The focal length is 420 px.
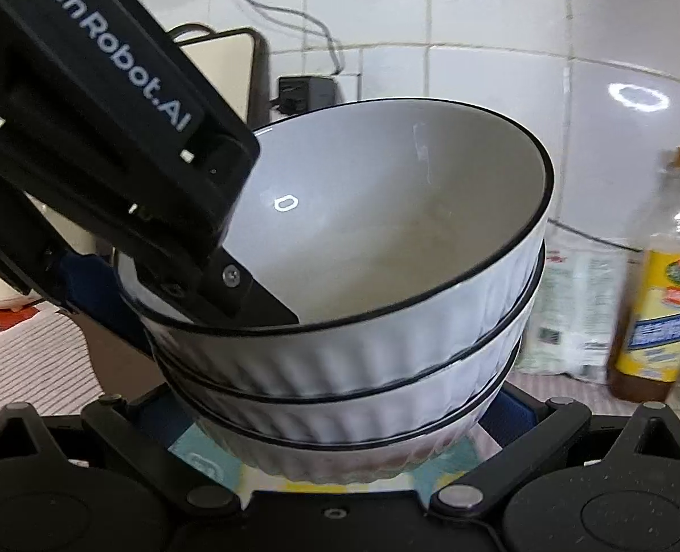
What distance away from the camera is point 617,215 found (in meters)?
0.36

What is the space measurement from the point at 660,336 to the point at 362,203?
35.0 cm

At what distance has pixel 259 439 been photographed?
0.275 ft

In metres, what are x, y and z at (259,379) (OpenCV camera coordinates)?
(-0.014, 0.018, 0.073)

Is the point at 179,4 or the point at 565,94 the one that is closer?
the point at 565,94

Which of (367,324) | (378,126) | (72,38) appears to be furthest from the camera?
(378,126)

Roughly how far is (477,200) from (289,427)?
0.284 ft

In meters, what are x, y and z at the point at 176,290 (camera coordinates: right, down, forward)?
(-0.034, 0.003, 0.085)

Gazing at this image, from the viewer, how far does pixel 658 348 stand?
32.0 centimetres

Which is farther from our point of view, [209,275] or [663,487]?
[209,275]

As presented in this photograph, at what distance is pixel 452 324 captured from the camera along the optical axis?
0.07 m

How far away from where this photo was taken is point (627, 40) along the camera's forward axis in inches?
11.86

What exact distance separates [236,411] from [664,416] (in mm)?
94

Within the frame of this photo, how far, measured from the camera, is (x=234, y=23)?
46.4cm

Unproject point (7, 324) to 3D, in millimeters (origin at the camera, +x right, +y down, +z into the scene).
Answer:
(-444, 64, 438)

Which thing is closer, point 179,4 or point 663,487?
point 663,487

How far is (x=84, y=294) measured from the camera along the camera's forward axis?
119 mm

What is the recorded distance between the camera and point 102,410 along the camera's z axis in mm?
82

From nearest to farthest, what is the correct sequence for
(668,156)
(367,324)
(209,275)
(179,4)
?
(367,324) < (209,275) < (668,156) < (179,4)

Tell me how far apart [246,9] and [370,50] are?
0.18m

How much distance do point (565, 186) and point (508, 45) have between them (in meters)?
0.15

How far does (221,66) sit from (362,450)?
1.672 ft

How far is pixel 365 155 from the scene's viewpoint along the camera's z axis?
0.477 feet
